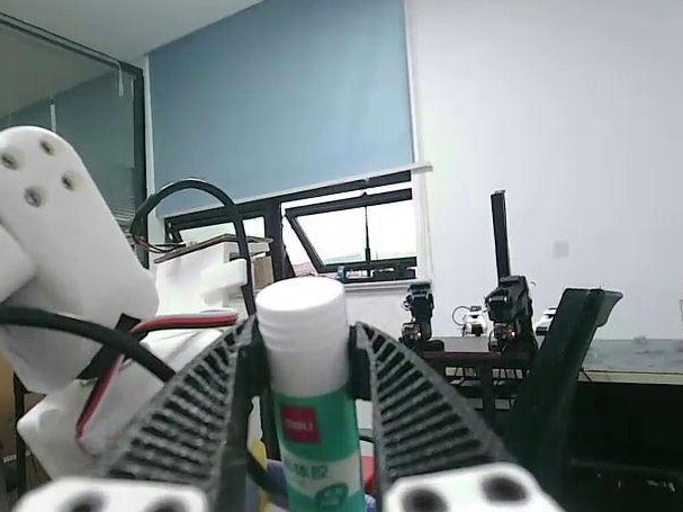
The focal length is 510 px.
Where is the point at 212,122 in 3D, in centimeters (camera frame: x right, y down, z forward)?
(-67.2, -69.6, 262.9)

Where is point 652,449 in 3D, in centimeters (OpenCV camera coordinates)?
(87.2, 54.3, 145.0)

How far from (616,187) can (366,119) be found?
0.992 metres

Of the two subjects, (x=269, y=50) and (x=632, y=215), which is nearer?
(x=632, y=215)

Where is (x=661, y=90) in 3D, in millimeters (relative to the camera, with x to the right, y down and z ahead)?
(1003, -520, 1600)

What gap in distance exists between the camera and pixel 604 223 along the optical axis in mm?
1679

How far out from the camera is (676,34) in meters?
1.578

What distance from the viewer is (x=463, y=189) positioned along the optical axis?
1.924 metres

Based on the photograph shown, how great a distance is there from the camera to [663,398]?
1.434 meters

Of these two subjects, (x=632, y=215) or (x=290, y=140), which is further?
(x=290, y=140)

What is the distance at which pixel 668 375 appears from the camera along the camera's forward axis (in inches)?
49.79

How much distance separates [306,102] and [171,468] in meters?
2.359

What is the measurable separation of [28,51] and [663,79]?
2.871 metres

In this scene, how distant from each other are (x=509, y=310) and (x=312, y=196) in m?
1.350

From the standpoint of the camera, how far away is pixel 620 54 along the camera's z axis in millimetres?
1661

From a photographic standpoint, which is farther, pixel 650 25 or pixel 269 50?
pixel 269 50

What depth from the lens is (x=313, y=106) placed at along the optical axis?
7.537 ft

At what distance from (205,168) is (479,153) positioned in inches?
56.69

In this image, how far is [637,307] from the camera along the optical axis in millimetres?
1623

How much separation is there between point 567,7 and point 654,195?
71.1cm

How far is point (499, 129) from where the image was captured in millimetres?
1861
